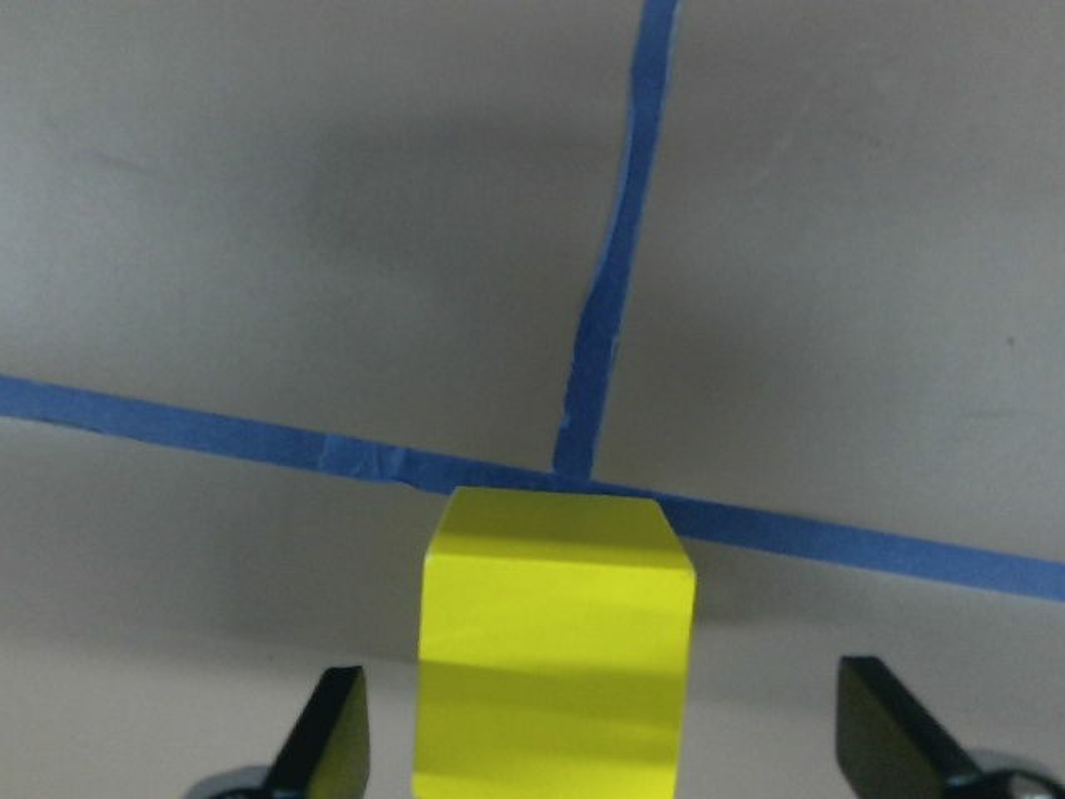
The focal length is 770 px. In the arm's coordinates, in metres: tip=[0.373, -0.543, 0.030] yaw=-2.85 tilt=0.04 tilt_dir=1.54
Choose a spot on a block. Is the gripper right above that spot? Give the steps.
Block: at (558, 651)
Where the gripper would land: (596, 678)
Error right in the image ≈ -0.009 m
Error up in the image ≈ 0.012 m
Image right, in the arm's axes = (cos(yaw), sin(yaw)) = (cos(-2.85), sin(-2.85)) = (-0.958, -0.287)
Image up, in the arm's axes = (-sin(yaw), cos(yaw)) = (0.287, -0.958)
Move = error right × image right + error up × image up = -0.009 × (-0.958, -0.287) + 0.012 × (0.287, -0.958) = (0.012, -0.009) m
New position = tip + move = (0.373, -0.543) + (0.012, -0.009) = (0.385, -0.552) m
Length of the move = √(0.012² + (-0.009)²) = 0.015 m
Lined up (within 0.02 m)? 0.015 < 0.02, so yes
